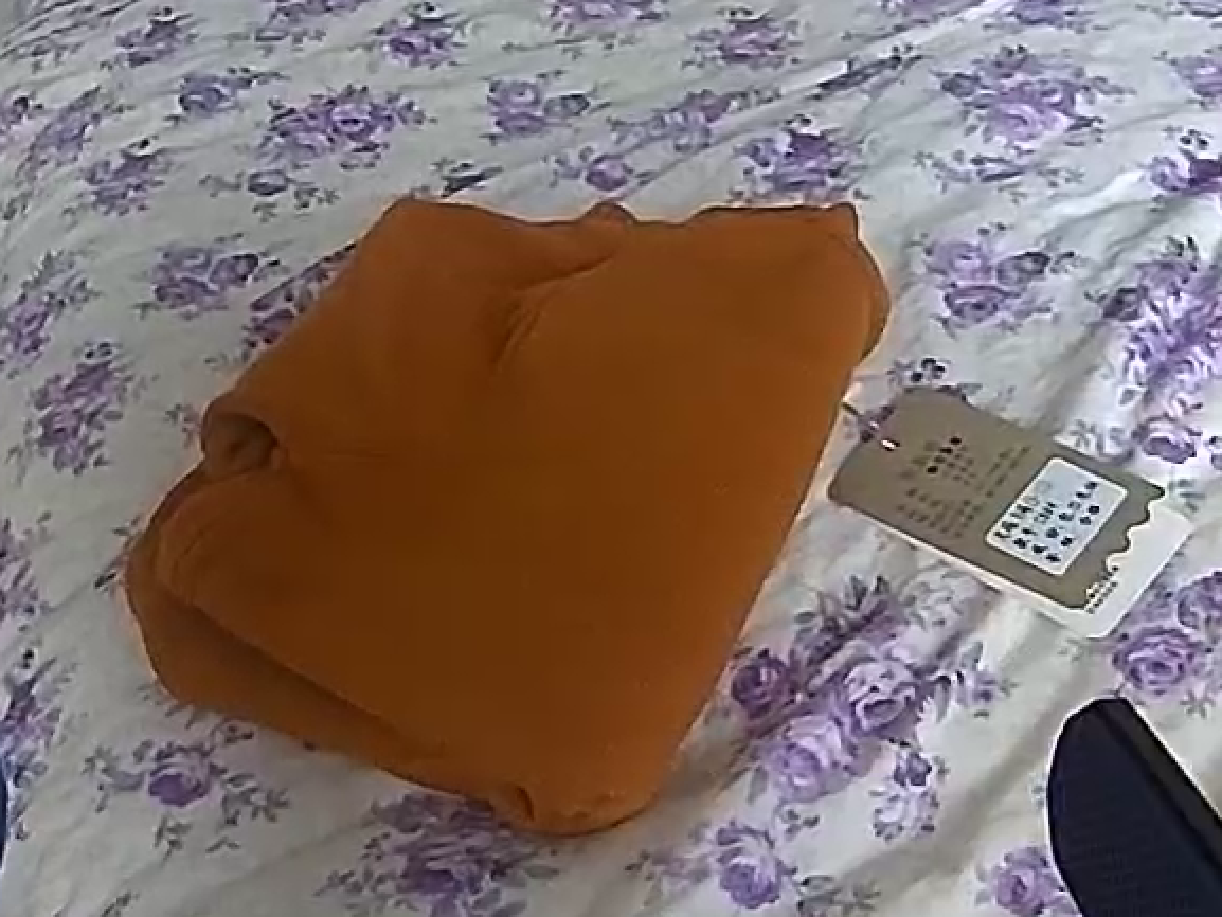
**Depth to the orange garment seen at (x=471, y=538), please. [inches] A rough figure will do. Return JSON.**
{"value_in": 12}

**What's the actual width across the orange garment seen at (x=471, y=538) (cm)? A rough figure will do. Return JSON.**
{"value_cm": 14}

